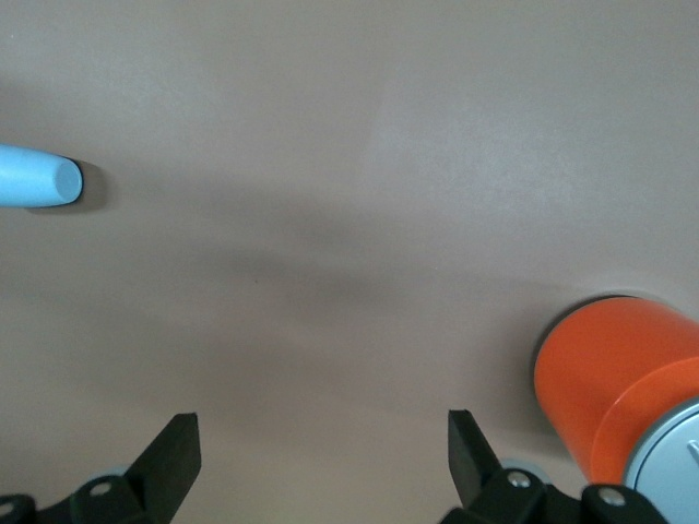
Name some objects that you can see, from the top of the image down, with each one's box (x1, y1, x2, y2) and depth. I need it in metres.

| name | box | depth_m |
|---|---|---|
| light blue plastic object | [0, 144, 83, 207] | 0.482 |
| orange cylindrical container | [534, 297, 699, 484] | 0.352 |
| light blue plastic object | [624, 398, 699, 524] | 0.291 |

